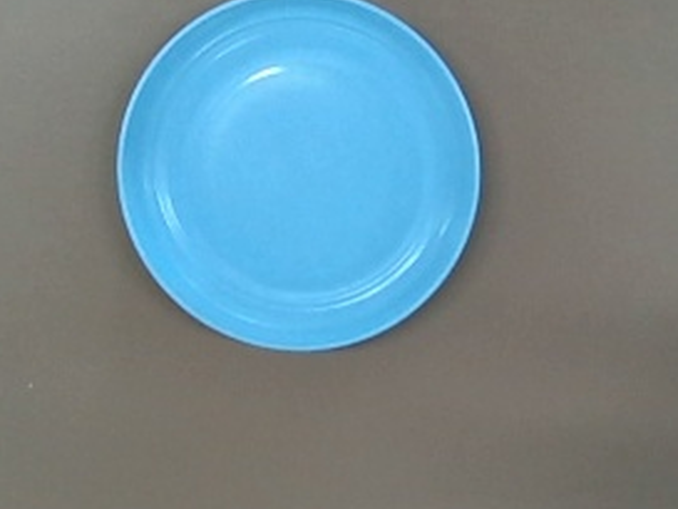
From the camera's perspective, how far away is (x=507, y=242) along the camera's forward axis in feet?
1.819

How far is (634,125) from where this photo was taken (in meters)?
0.540

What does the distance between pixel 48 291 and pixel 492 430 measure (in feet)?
0.908

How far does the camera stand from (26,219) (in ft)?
1.851

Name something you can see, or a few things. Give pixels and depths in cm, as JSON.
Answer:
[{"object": "blue plate", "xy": [299, 170], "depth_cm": 54.7}]

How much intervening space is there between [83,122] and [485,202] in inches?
9.26

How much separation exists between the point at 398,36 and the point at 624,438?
27.2 cm

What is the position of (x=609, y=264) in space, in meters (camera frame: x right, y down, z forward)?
(0.157, 0.006, 0.554)

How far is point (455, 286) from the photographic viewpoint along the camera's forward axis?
0.561 meters

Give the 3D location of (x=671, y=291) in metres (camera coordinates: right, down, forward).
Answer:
(0.194, 0.022, 0.556)

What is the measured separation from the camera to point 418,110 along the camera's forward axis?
21.16 inches

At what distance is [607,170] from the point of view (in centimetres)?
54.5

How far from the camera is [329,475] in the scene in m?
0.584

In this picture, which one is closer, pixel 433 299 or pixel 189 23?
pixel 189 23

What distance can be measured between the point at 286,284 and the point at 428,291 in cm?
8.2

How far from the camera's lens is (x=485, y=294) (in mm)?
560

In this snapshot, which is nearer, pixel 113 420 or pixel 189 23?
pixel 189 23
